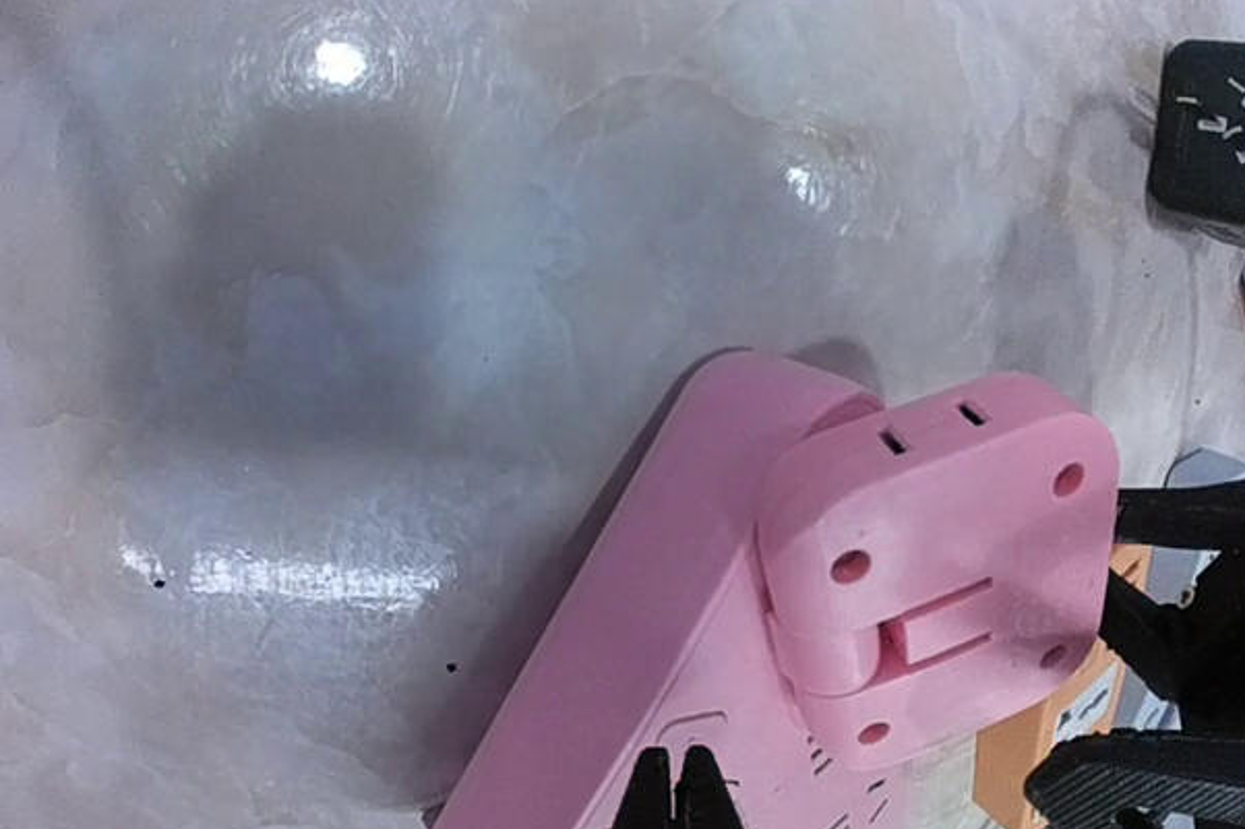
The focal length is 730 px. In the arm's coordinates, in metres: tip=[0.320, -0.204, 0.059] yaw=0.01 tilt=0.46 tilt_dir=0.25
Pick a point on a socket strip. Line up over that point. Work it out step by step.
Socket strip: pixel (600, 681)
Going straight down, the gripper lands at: (620, 698)
Gap right in the picture: about -0.002 m
Gap up in the picture: about 0.001 m
Picture right, in the arm's axes = (cos(yaw), sin(yaw)) = (cos(0.01), sin(0.01)) = (1.000, 0.010)
Picture up, in the arm's axes = (-sin(yaw), cos(yaw)) = (-0.010, 1.000)
Move = gap right * picture right + gap up * picture up = -0.002 * (1.000, 0.010) + 0.001 * (-0.010, 1.000) = (-0.002, 0.001) m
New position = tip + move = (0.320, -0.204) + (-0.002, 0.001) = (0.318, -0.203) m
Distance to move = sqrt((-0.002)^2 + 0.001^2) = 0.002 m
Lined up to begin with (within 0.02 m)? 0.002 < 0.02, so yes
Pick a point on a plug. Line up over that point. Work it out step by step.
Plug: pixel (939, 536)
Going straight down, the gripper lands at: (620, 698)
Gap right in the picture: about 0.040 m
Gap up in the picture: about 0.030 m
Picture right, in the arm's axes = (cos(yaw), sin(yaw)) = (cos(0.01), sin(0.01)) = (1.000, 0.010)
Picture up, in the arm's axes = (-sin(yaw), cos(yaw)) = (-0.010, 1.000)
Move = gap right * picture right + gap up * picture up = 0.040 * (1.000, 0.010) + 0.030 * (-0.010, 1.000) = (0.040, 0.030) m
New position = tip + move = (0.320, -0.204) + (0.040, 0.030) = (0.360, -0.174) m
Distance to move = sqrt(0.040^2 + 0.030^2) = 0.050 m
Lined up to begin with (within 0.02 m)? 0.050 >= 0.02, so no
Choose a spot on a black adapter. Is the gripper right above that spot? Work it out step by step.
Black adapter: pixel (1237, 133)
Going straight down, the gripper lands at: (620, 698)
Gap right in the picture: about 0.189 m
Gap up in the picture: about 0.099 m
Picture right, in the arm's axes = (cos(yaw), sin(yaw)) = (cos(0.01), sin(0.01)) = (1.000, 0.010)
Picture up, in the arm's axes = (-sin(yaw), cos(yaw)) = (-0.010, 1.000)
Move = gap right * picture right + gap up * picture up = 0.189 * (1.000, 0.010) + 0.099 * (-0.010, 1.000) = (0.188, 0.101) m
New position = tip + move = (0.320, -0.204) + (0.188, 0.101) = (0.508, -0.103) m
Distance to move = sqrt(0.188^2 + 0.101^2) = 0.213 m
Lined up (within 0.02 m)? 0.213 >= 0.02, so no
